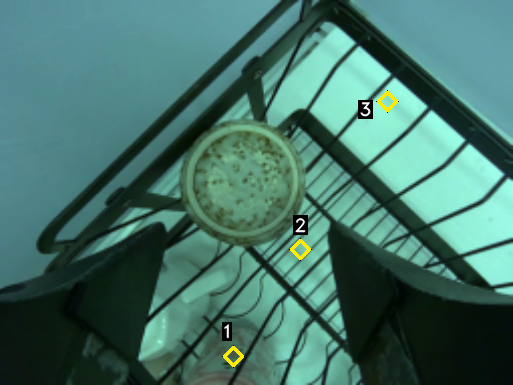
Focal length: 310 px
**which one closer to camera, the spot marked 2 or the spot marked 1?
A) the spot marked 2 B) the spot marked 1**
B

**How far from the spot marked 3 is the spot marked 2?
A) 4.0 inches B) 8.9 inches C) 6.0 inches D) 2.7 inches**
B

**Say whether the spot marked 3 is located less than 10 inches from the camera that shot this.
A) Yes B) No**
B

